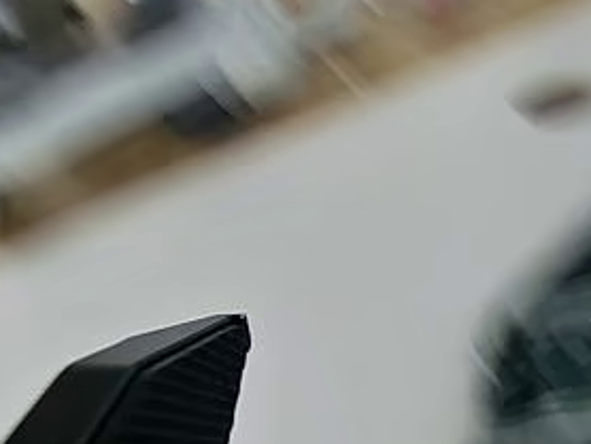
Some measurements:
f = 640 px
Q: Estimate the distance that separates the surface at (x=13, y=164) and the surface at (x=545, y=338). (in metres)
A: 0.362 metres
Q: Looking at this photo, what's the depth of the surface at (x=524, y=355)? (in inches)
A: 7.5 inches
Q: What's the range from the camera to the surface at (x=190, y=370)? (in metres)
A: 0.084 metres
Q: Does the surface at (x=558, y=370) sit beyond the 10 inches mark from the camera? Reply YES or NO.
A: NO
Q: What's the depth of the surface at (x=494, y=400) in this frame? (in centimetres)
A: 18.2 centimetres
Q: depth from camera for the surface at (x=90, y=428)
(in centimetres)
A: 6.6 centimetres
